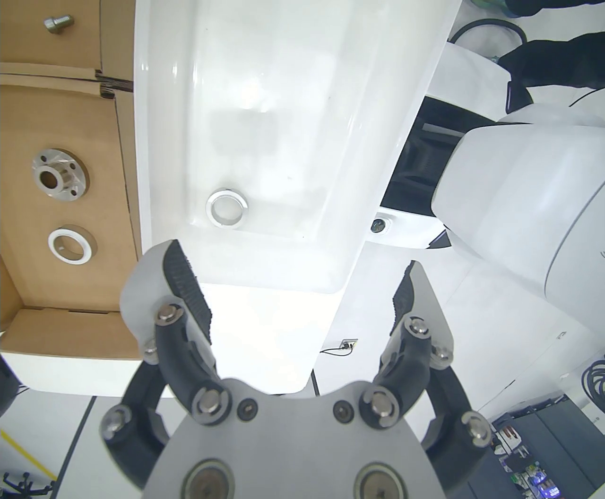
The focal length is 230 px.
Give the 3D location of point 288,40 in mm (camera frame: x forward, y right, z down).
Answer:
(205, -7, -201)

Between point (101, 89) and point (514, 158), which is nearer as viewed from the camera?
point (101, 89)

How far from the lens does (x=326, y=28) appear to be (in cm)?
20.4

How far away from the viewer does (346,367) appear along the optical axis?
184.7 centimetres

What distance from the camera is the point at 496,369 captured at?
2460 mm

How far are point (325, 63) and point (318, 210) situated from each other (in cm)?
15.8

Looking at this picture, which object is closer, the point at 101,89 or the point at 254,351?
the point at 101,89

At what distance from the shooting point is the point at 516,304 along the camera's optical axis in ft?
6.019

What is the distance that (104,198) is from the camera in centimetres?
24.9

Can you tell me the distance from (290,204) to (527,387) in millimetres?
4838

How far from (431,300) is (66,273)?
1.357 feet

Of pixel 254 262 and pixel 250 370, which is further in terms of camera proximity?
pixel 250 370

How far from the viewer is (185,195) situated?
0.263m

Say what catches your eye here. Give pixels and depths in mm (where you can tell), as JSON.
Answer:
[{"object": "clear tray", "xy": [284, 95]}, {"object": "cardboard box", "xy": [62, 118], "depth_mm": 201}, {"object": "shiny silver metal ring", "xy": [228, 210]}]

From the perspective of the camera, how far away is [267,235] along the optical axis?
0.307m

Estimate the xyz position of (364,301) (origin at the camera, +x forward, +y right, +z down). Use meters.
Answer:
(1.455, 0.449, 0.317)

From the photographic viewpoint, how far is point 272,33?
0.200m

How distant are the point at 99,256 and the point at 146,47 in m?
0.263
